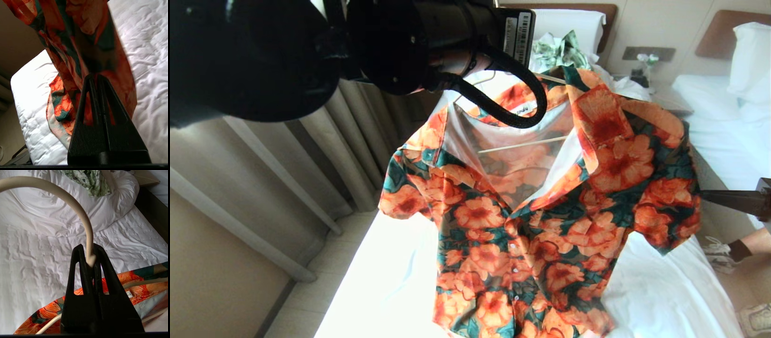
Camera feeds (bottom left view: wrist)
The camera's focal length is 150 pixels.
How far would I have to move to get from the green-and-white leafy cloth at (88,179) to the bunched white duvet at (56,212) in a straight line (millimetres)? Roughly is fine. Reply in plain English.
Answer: A string stretched from the green-and-white leafy cloth at (88,179) to the bunched white duvet at (56,212) would measure 264 mm.
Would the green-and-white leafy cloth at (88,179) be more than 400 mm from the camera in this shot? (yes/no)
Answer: Yes
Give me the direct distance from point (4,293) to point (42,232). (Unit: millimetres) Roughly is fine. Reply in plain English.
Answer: Measured point to point, point (4,293) and point (42,232) are 445 mm apart.
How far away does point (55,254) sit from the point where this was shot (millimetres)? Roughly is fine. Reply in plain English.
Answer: Point (55,254) has a depth from the camera of 925 mm.
